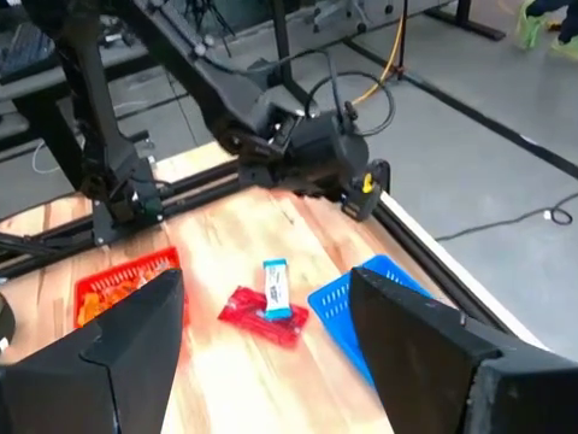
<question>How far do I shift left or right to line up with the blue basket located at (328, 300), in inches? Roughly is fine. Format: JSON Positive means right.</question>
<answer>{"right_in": 4}</answer>
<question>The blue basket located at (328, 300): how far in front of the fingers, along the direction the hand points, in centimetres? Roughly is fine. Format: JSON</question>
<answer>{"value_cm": 32}</answer>
